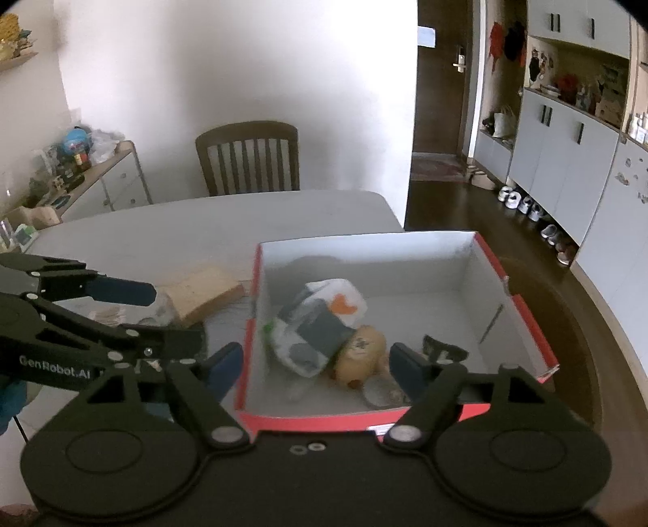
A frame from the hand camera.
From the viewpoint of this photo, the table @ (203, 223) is 55 centimetres away.
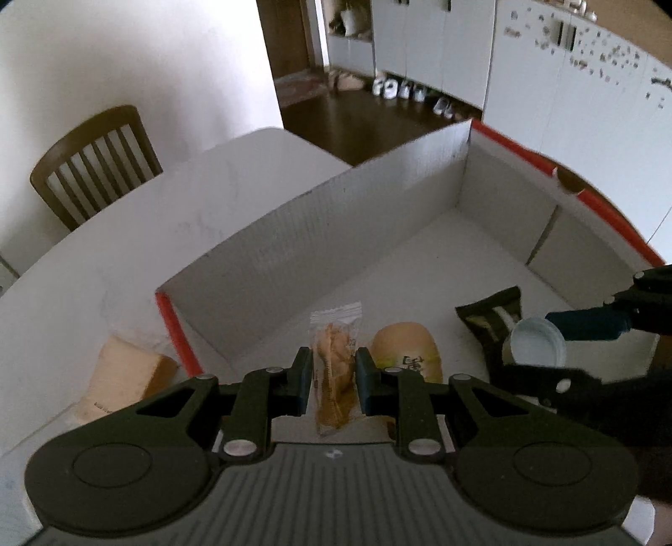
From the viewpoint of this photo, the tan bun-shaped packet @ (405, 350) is 18 centimetres away.
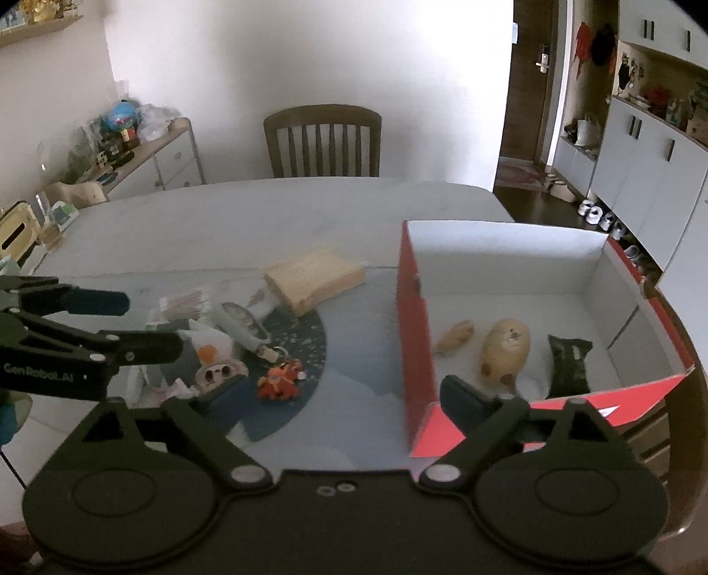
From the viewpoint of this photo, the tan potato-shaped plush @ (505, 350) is 27 centimetres away.
